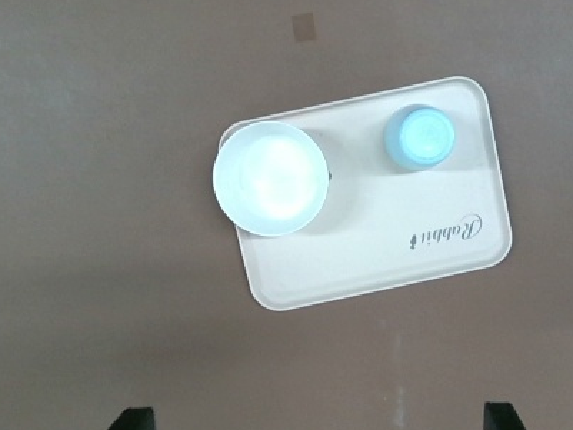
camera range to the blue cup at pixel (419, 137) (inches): 20.6
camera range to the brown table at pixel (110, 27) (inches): 25.0
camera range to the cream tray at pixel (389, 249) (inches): 24.8
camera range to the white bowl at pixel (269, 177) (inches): 24.3
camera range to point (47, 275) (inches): 26.7
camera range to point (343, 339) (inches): 25.6
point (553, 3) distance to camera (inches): 22.8
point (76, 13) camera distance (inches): 25.1
